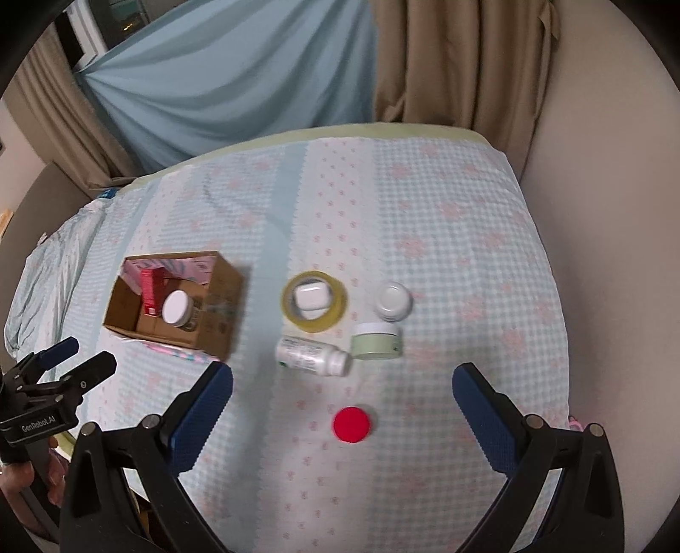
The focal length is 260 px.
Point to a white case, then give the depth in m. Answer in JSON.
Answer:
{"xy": [310, 295], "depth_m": 0.409}

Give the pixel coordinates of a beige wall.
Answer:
(615, 254)

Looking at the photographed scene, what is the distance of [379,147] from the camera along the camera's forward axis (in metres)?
0.554

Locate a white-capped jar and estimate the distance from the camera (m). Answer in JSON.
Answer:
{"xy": [394, 299], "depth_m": 0.363}

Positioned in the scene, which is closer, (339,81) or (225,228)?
(225,228)

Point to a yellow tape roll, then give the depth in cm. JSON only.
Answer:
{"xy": [337, 304], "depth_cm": 38.9}

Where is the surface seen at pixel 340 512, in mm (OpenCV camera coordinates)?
(1, 320, 269)

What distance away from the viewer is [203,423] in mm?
77

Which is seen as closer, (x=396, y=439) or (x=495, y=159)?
(x=396, y=439)

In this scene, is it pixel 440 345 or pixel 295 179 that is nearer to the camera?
pixel 440 345

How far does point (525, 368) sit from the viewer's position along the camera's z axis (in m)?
0.312

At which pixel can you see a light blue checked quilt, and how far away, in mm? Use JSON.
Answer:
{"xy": [445, 237], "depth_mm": 429}

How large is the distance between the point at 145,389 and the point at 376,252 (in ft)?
1.768

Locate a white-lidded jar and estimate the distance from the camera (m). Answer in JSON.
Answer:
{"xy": [176, 308], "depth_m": 0.408}

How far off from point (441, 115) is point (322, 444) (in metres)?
0.831

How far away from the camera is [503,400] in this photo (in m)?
0.074

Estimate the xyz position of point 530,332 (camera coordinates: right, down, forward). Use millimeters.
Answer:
(304, 72, 332)

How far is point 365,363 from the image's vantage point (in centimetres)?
36.7

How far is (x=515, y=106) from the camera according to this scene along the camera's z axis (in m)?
0.480

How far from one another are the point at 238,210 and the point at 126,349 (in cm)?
43.1

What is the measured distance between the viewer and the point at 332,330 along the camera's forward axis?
0.398 metres

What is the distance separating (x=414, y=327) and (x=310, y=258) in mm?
214

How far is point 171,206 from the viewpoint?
621 mm
